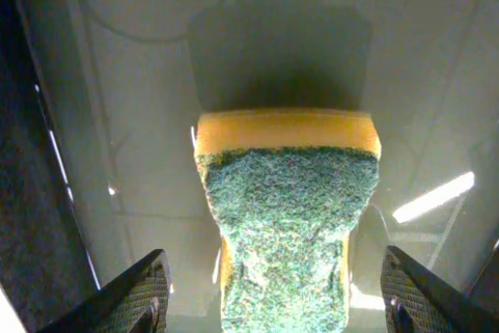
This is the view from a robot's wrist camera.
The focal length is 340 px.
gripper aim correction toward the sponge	0 inches right, 1 inch up.
